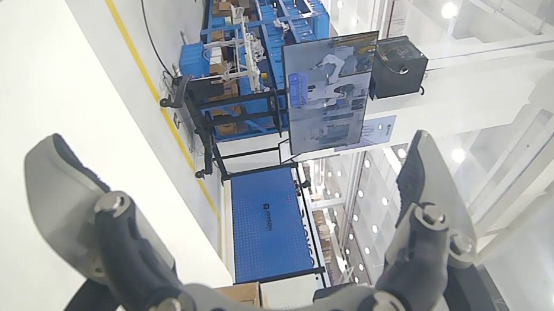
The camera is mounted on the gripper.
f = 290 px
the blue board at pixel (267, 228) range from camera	12.1 feet
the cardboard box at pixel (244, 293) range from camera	1.3 feet
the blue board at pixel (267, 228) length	4.7 feet
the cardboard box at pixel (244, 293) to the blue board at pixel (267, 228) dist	11.4 feet
